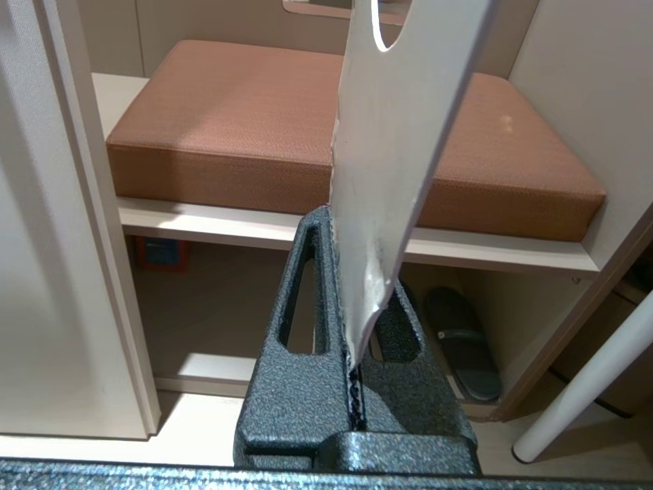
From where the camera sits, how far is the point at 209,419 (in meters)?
0.800

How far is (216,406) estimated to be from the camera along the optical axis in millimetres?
821

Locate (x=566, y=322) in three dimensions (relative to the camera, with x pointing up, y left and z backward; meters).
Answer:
(-0.119, -0.366, -0.699)

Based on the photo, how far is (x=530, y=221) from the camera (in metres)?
0.643

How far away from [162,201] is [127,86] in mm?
416

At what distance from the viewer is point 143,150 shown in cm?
55.3

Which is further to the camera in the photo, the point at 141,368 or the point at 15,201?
the point at 141,368

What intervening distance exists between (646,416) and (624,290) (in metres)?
0.373

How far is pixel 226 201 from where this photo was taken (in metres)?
0.605

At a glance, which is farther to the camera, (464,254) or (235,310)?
(235,310)

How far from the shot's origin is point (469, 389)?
0.843m

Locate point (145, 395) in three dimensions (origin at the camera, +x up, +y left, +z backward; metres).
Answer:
(-0.241, 0.290, -0.672)

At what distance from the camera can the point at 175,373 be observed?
0.794 m

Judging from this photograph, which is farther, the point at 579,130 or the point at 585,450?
the point at 585,450

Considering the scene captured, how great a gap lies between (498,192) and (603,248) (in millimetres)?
167

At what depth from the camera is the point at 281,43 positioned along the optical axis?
88.1cm

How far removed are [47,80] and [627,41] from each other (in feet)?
2.329
